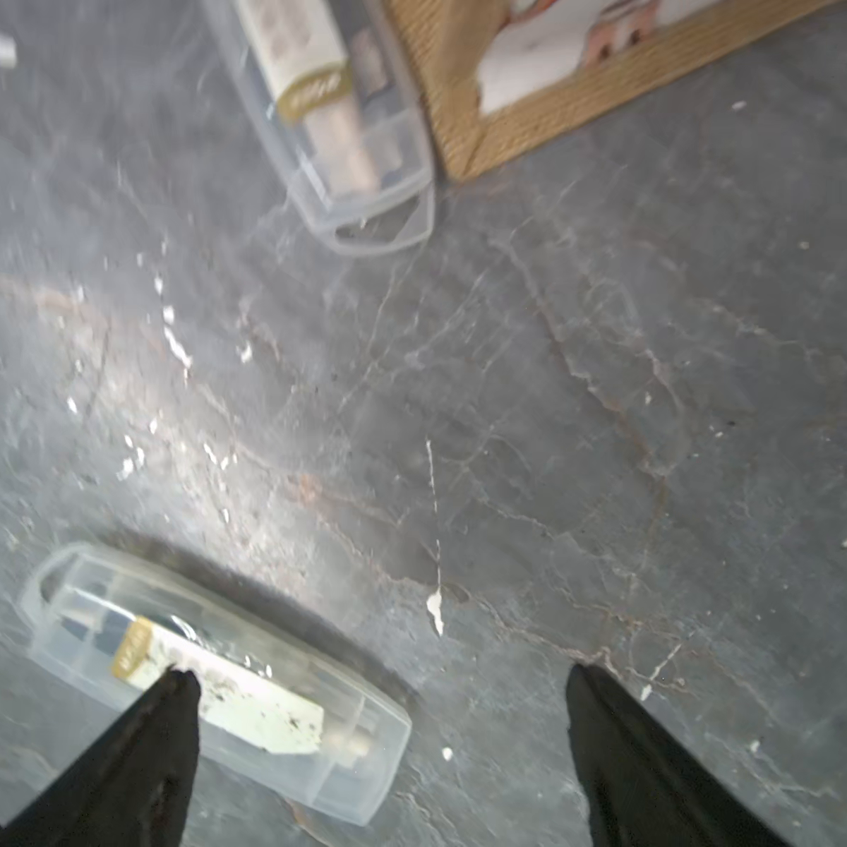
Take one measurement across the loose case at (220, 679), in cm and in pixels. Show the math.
Physical size ≈ 14.7 cm
Opposite edges: (28, 581), (396, 769)
Apparent size = sqrt((396 - 28)^2 + (769 - 581)^2) = 413 px
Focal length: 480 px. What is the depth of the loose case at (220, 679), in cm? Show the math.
Distance from the camera = focal length * physical size / apparent size = 480 * 14.7 / 413 = 17.1 cm
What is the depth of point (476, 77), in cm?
13.4
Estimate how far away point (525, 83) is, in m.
0.140
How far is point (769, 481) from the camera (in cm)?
16.6
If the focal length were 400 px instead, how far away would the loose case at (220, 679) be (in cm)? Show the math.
Distance from the camera = focal length * physical size / apparent size = 400 * 14.7 / 413 = 14.2 cm
